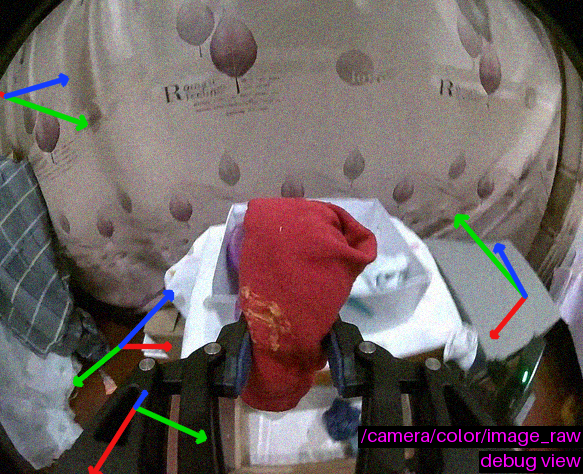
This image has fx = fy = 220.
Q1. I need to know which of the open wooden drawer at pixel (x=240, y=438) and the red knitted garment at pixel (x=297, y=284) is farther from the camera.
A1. open wooden drawer

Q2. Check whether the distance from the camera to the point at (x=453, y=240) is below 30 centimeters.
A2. No

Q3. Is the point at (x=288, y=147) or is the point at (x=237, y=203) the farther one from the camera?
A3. point at (x=237, y=203)

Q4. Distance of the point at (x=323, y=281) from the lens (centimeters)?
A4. 9.0

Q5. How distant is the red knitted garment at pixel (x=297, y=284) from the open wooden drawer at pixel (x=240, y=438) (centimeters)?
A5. 41.2

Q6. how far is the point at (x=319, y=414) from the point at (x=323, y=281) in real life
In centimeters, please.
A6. 46.2

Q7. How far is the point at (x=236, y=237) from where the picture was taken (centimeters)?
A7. 33.6

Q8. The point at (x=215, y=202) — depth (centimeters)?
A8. 53.7

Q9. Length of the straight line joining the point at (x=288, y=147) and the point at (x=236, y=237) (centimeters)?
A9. 24.4

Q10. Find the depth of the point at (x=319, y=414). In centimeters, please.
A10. 38.9

